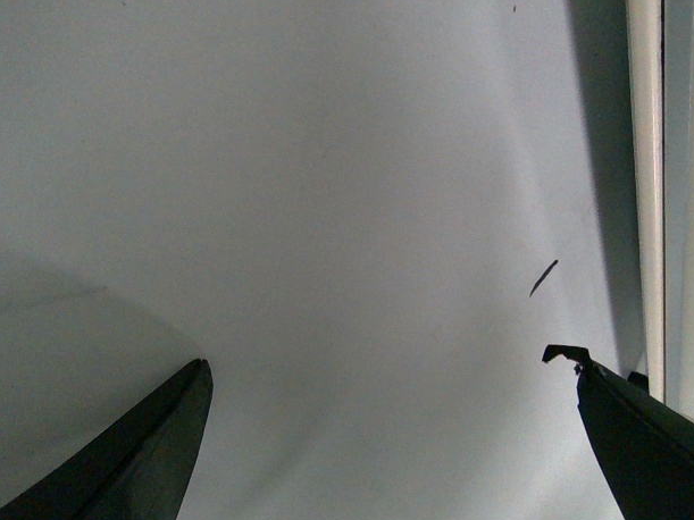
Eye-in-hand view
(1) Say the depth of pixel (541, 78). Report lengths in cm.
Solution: 14.6 centimeters
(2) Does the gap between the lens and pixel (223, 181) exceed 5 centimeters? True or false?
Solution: True
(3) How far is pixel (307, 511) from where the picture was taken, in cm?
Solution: 12.8 centimeters
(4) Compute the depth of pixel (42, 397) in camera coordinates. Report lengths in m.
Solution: 0.078 meters
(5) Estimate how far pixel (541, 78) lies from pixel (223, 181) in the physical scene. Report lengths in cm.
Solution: 11.3 centimeters
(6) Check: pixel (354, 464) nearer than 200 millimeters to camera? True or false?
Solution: True
